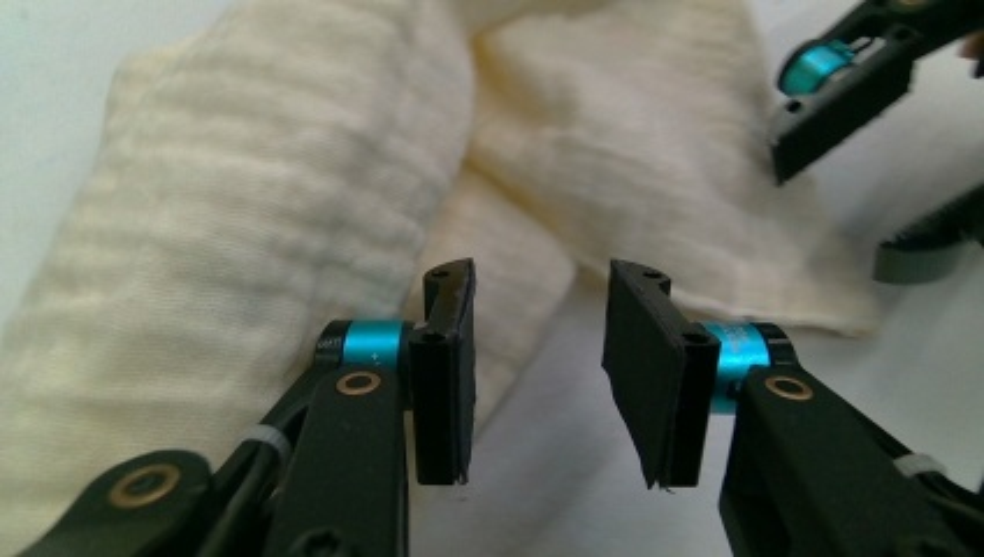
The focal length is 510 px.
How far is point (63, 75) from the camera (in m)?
0.152
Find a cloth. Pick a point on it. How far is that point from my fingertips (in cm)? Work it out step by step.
Where the fingertips would meet: at (535, 311), depth ≈ 11.4 cm
Cloth: at (472, 168), depth ≈ 14.0 cm
Forward = object depth − fingertip depth = 14.0 − 11.4 = 2.6 cm
Right of the fingertips ≈ -1.5 cm
Down from the fingertips ≈ -3.8 cm
Distance = √(forward² + right² + down²) = √(2.6² + (-1.5)² + (-3.8)²) = 4.8 cm
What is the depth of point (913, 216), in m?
0.163
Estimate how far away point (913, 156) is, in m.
0.179
